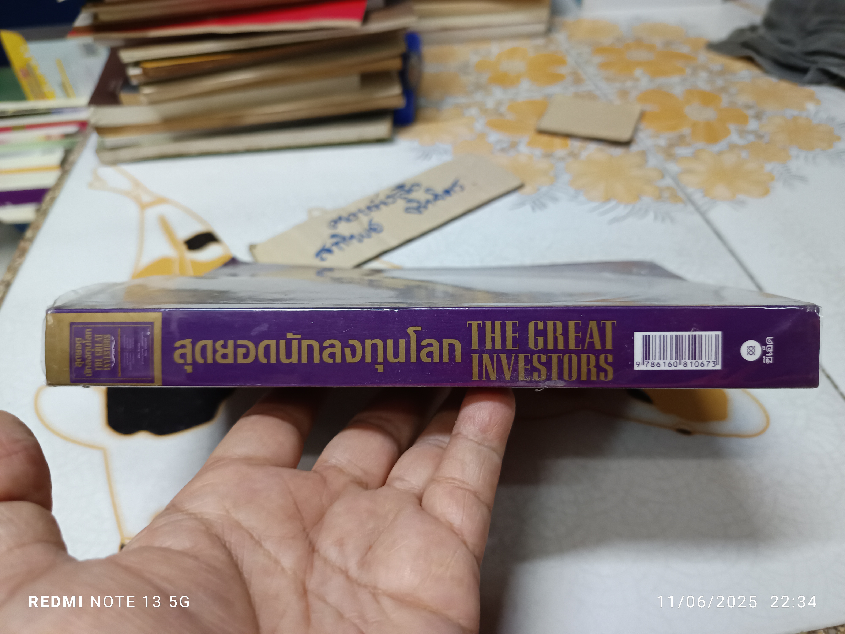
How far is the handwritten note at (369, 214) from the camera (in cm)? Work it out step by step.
Endpoints: (262, 262), (500, 166)
Actual size ≈ 15.9 cm
Size in the image = √((500 − 262)² + (262 − 166)²) = 257 px
Focal length ≈ 590 px
Depth = focal length × actual size ÷ size in the image = 590 × 15.9 ÷ 257 = 36.5 cm
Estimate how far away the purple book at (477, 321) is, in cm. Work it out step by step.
Endpoints: (43, 326), (819, 321)
Actual size ≈ 30.7 cm
Size in the image = √((819 − 43)² + (326 − 321)²) = 776 px
Depth = focal length × actual size ÷ size in the image = 590 × 30.7 ÷ 776 = 23.3 cm
